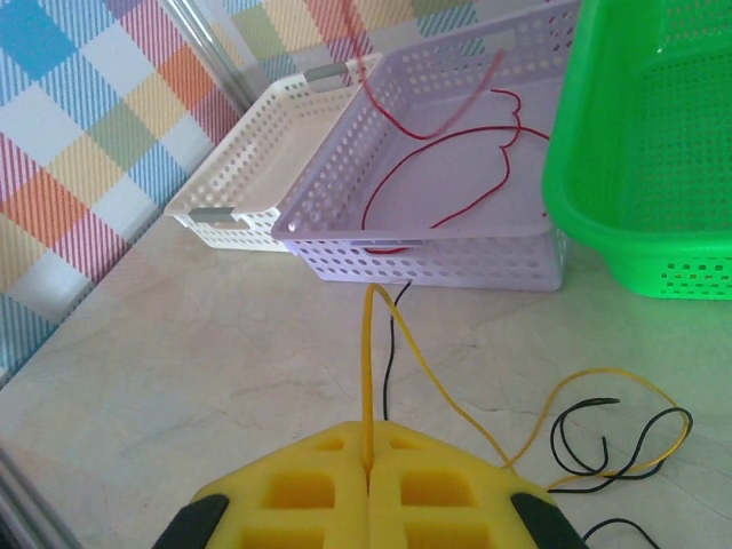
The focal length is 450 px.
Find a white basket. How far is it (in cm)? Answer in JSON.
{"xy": [237, 197], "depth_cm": 65.1}
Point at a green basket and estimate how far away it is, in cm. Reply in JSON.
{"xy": [638, 168], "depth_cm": 37.9}
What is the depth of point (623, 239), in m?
0.237
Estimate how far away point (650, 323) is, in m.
0.298
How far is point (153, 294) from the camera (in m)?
0.613
